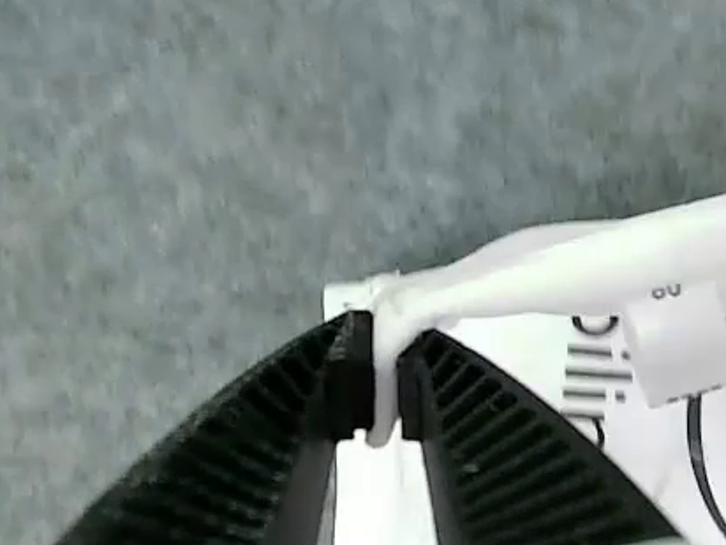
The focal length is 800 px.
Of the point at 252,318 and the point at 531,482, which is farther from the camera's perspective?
the point at 252,318

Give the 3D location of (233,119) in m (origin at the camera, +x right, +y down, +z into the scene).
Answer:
(-0.038, -0.045, 0.237)

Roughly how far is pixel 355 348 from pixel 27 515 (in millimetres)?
170

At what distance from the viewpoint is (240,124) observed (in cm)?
23.6

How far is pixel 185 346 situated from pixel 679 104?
0.516 ft

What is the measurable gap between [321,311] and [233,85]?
0.07m

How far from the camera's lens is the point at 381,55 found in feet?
0.75

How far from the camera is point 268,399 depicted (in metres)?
0.11

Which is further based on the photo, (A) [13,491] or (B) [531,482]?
(A) [13,491]

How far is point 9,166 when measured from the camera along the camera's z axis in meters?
0.25

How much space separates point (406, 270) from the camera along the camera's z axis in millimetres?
229

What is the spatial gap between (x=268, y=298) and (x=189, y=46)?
79 mm

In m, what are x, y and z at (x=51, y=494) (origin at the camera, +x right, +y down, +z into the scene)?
(-0.091, 0.064, 0.248)

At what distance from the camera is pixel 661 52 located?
0.709ft

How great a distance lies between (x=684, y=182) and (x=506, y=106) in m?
0.05

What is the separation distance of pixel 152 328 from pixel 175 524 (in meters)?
0.16

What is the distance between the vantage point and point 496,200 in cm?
22.4

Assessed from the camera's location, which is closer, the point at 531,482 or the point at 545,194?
the point at 531,482

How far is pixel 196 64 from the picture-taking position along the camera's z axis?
0.24 meters

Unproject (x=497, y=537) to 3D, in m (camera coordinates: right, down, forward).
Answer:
(0.014, 0.027, 0.084)

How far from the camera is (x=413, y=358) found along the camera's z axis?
0.12 metres
